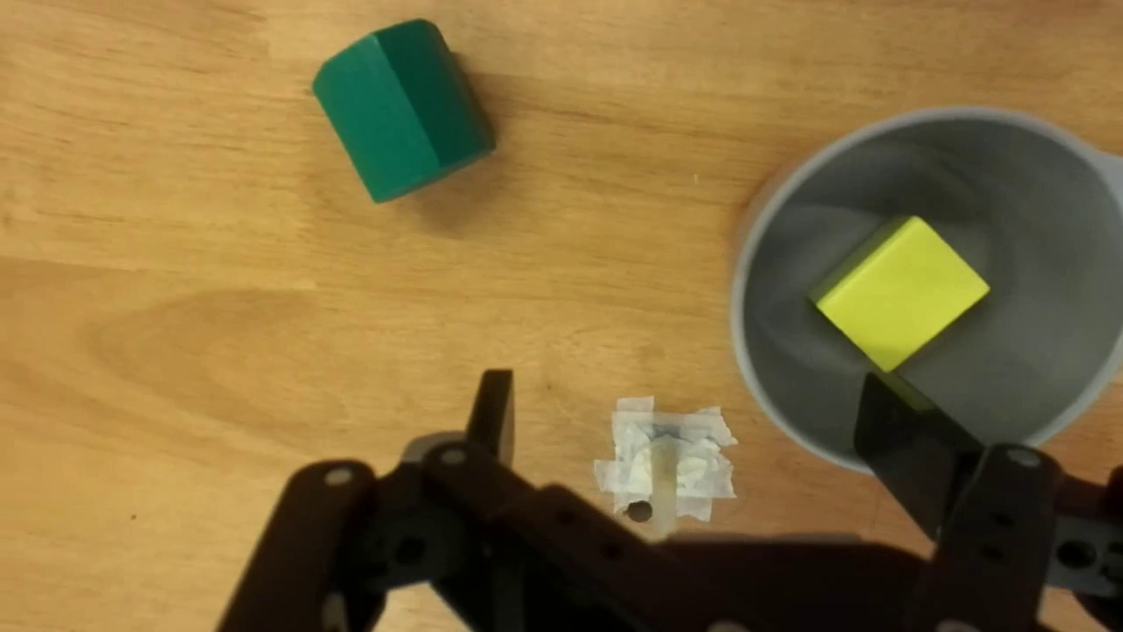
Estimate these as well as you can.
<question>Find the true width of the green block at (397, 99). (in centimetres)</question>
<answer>3.8</answer>
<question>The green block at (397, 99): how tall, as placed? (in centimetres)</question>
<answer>3.9</answer>
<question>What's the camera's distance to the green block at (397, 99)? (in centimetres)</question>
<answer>16.9</answer>
